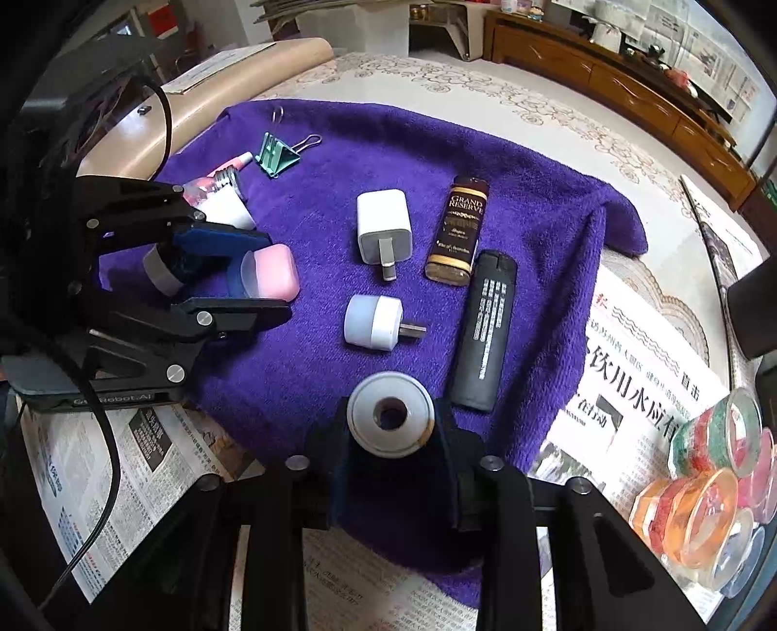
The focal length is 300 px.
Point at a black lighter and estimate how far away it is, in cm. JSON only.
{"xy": [476, 371], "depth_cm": 12.1}
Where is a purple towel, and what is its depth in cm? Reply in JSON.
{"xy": [548, 215], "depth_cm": 14.7}
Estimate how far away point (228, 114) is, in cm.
20.0
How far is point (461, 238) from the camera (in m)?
0.147
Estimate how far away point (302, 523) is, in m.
0.061
